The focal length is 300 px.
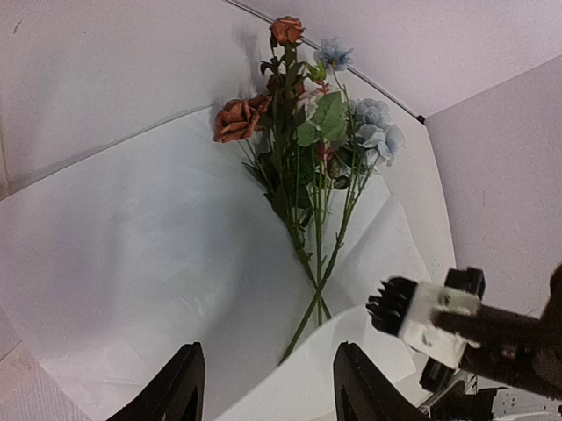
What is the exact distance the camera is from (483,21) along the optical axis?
44.7cm

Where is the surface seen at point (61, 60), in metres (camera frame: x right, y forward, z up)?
(-0.221, 0.231, 0.151)

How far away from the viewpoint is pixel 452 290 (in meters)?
0.149

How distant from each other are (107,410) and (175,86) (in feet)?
1.103

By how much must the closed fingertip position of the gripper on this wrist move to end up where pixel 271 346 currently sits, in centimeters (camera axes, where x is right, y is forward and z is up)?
(-0.2, 20.4, -10.1)

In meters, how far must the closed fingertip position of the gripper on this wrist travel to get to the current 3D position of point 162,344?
0.184

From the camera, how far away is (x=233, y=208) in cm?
31.9

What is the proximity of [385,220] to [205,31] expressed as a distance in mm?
422

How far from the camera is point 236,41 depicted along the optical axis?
39.6cm

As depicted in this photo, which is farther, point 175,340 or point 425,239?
point 425,239

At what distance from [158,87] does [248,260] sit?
21.6 cm

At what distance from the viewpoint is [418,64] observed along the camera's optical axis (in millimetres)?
614

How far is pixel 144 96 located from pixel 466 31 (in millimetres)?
653

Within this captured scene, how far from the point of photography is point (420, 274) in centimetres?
53.9

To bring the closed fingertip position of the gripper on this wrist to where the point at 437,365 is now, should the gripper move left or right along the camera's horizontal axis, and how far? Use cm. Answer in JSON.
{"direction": "right", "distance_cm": 12.1}

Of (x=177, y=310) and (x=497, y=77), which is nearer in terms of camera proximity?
(x=177, y=310)

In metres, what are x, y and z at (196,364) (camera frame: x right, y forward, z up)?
(-0.025, 0.087, -0.052)

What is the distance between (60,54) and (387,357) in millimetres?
599

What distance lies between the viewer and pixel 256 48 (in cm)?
41.9

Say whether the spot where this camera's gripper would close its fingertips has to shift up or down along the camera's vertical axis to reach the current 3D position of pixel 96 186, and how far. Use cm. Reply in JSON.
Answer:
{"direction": "up", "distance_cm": 6.8}

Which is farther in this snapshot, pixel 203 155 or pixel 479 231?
pixel 479 231

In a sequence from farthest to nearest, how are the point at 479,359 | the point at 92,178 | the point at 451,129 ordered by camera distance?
the point at 451,129 → the point at 92,178 → the point at 479,359

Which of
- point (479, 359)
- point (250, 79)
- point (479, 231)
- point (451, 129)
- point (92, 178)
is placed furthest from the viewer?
point (451, 129)

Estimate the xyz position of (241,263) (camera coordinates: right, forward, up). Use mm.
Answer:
(-34, 306, -61)

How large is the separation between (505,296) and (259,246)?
2.265ft

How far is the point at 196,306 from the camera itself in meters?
0.263

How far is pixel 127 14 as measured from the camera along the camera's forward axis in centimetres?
29.3
